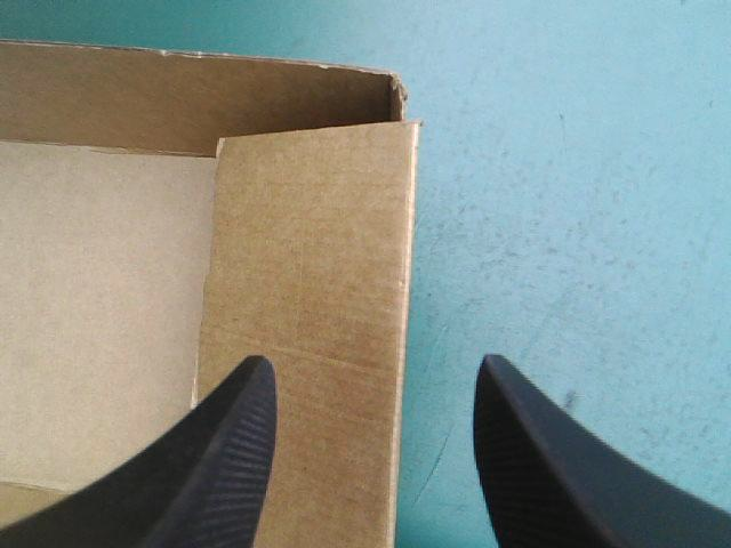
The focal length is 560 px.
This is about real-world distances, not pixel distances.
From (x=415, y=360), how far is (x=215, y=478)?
0.217m

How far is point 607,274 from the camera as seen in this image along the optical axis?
291mm

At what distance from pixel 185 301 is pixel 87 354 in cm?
5.5

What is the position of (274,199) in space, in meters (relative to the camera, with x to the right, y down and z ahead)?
(-0.032, -0.018, 0.204)

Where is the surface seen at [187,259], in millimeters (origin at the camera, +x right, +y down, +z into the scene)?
(-90, 6, 290)

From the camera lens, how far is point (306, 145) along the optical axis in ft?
0.640

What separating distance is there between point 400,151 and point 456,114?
13.9 centimetres

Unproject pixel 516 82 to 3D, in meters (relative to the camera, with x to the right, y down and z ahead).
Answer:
(0.080, -0.086, 0.297)

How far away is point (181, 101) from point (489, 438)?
177 mm

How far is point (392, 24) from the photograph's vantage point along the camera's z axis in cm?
29.9

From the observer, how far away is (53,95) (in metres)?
0.228

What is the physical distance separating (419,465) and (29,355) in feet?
0.673

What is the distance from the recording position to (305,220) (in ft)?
0.634

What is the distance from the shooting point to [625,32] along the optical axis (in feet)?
0.978

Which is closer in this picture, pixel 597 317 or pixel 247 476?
pixel 247 476

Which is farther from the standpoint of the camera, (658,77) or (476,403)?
(658,77)

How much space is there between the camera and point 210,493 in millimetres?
78

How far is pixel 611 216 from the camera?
0.293 metres

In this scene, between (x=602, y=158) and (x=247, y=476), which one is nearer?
(x=247, y=476)

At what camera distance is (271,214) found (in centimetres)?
20.5

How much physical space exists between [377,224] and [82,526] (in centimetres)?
12.2
